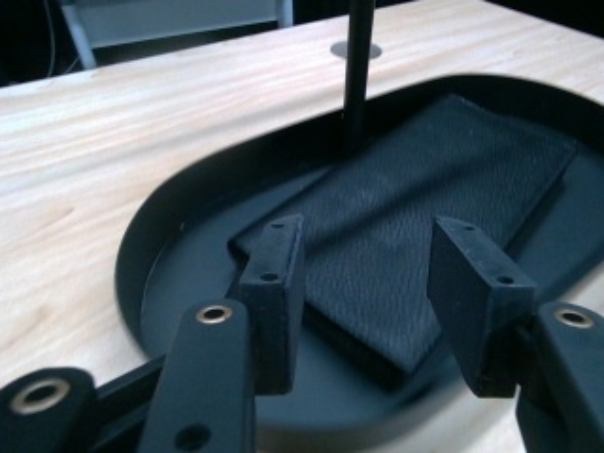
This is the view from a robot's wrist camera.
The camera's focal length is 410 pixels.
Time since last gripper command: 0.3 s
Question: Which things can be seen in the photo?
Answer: Gripper fingers, tray, black wallet-like item, dark pole, wooden table

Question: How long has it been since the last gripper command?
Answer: It has been 0.3 s since the last gripper command.

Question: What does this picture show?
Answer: A robot gripper is positioned over a dark oval tray holding a flat, black, textured item on a light wooden table.

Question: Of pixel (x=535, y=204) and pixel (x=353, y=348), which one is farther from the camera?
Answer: pixel (x=535, y=204)

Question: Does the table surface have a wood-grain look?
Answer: Yes, the surface has a light wood-grain look.

